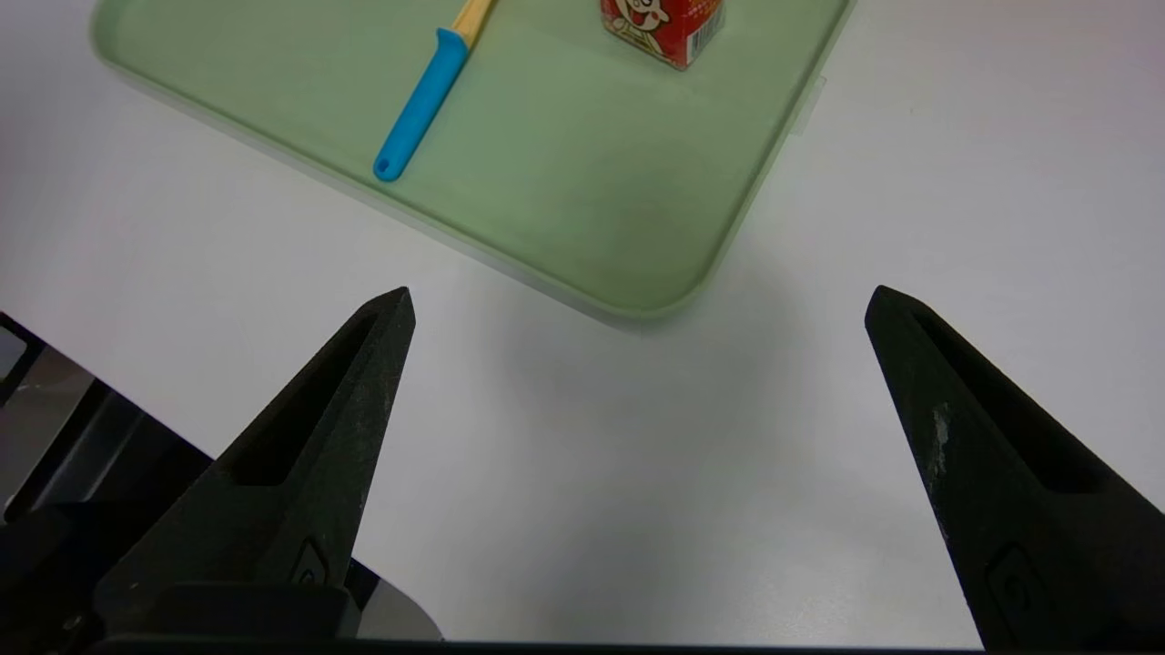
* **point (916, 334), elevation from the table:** 14 cm
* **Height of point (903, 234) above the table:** 0 cm
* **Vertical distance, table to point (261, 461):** 17 cm
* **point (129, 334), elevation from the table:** 0 cm
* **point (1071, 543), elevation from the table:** 17 cm
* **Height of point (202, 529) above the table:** 18 cm
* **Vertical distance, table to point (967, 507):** 15 cm
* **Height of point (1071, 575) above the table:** 17 cm
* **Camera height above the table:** 24 cm
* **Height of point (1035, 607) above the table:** 16 cm
